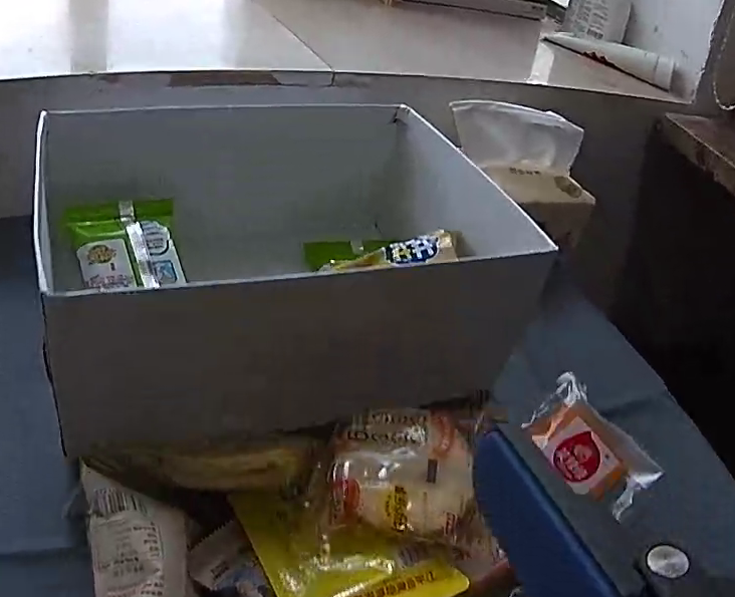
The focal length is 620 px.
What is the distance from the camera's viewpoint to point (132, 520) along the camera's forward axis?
24.2 centimetres

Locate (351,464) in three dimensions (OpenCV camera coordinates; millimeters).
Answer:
(-5, 81, 294)

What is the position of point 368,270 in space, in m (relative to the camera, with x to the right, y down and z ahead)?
(0.000, -0.013, 0.298)

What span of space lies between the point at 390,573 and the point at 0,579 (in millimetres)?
190

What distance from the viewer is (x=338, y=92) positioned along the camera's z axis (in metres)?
0.51

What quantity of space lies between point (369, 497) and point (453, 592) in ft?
0.21

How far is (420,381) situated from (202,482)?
160mm

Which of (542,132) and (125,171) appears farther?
(542,132)

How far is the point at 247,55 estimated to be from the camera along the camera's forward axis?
0.50 metres

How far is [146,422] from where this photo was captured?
1.010 ft

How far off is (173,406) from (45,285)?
3.96 inches

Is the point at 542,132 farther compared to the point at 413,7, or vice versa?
the point at 413,7

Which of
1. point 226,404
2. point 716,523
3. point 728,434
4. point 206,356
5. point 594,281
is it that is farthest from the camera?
point 728,434

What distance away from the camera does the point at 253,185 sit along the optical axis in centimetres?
46.7

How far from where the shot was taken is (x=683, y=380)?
4.371 feet

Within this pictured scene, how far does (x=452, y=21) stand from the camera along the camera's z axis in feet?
2.50

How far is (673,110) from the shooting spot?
2.383 feet
